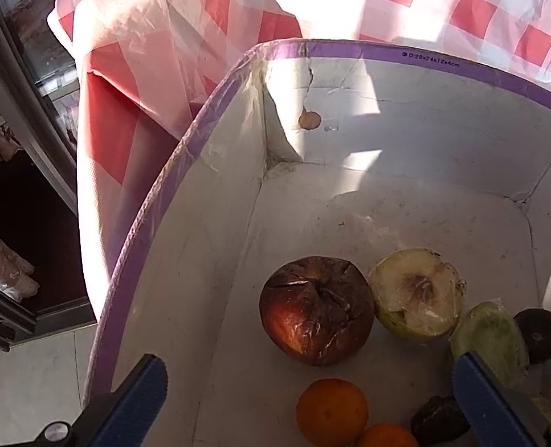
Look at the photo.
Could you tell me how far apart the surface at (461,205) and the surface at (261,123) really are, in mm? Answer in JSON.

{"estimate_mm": 177}

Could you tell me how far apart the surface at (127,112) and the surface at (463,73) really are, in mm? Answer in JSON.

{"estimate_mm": 211}

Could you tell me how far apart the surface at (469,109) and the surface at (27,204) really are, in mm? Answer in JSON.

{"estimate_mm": 1674}

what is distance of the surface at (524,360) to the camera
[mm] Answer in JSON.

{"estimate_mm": 168}

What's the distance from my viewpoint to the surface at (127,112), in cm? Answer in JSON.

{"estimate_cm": 15.1}

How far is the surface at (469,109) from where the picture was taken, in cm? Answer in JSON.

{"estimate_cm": 22.2}

